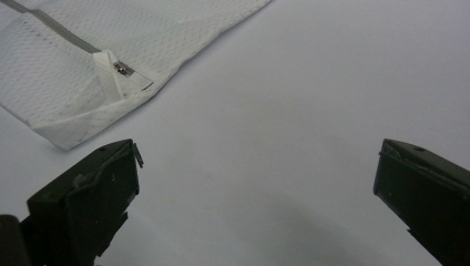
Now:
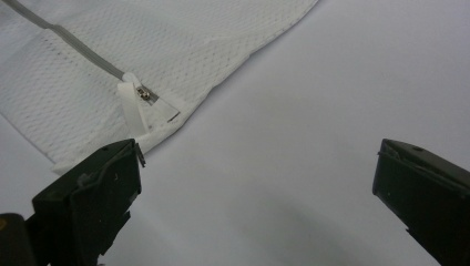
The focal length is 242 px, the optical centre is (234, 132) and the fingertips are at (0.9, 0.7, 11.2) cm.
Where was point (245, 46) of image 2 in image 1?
[215, 25]
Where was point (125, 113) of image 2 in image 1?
[102, 82]
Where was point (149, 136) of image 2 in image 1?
[124, 102]
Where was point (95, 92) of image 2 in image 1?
[75, 69]
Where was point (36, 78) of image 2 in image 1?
[16, 56]
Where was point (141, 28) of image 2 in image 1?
[118, 11]
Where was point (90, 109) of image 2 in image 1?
[69, 83]
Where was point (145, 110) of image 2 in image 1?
[121, 81]
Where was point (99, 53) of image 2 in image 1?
[78, 35]
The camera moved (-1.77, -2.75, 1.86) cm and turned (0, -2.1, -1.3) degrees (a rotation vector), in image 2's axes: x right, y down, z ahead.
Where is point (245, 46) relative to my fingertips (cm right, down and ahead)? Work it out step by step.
Match in image 1: (215, 25)
Lens distortion: small
Without the rotation = (215, 25) rotated by (0, 2.1, 1.3) degrees = (226, 25)
Parallax in y = 25 - 46 = -21 px
Pixels from centre = 25 - 132 = -107 px
Depth = (focal length * move down - pixels from centre * move ahead) / parallax = (242 * (-2.75) - (-107) * 1.86) / (-21) = (-665.5 - (-199.02)) / (-21) = -466.48 / (-21) = 22.2 cm
Right of the camera = (x - centre x) * depth / focal length = (245 - 234) * 22.2 / 242 = 1.0 cm
Down from the camera = (y - centre y) * depth / focal length = (46 - 132) * 22.2 / 242 = -7.9 cm
Offset = (right, down, depth) - fingertips = (1.0, -7.9, 22.2) - (0.9, 0.7, 11.2) = (0.1, -8.6, 11.0) cm
Between the fingers? no
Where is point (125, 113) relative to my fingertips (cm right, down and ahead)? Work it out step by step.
Match in image 1: (102, 82)
Lens distortion: small
Without the rotation = (102, 82) rotated by (0, 2.1, 1.3) degrees = (114, 80)
Parallax in y = 80 - 113 = -33 px
Pixels from centre = 80 - 132 = -52 px
Depth = (focal length * move down - pixels from centre * move ahead) / parallax = (242 * (-2.75) - (-52) * 1.86) / (-33) = (-665.5 - (-96.72)) / (-33) = -568.78 / (-33) = 17.2 cm
Right of the camera = (x - centre x) * depth / focal length = (125 - 234) * 17.2 / 242 = -7.7 cm
Down from the camera = (y - centre y) * depth / focal length = (113 - 132) * 17.2 / 242 = -1.4 cm
Offset = (right, down, depth) - fingertips = (-7.7, -1.4, 17.2) - (0.9, 0.7, 11.2) = (-8.6, -2.1, 6.0) cm
Between the fingers? no
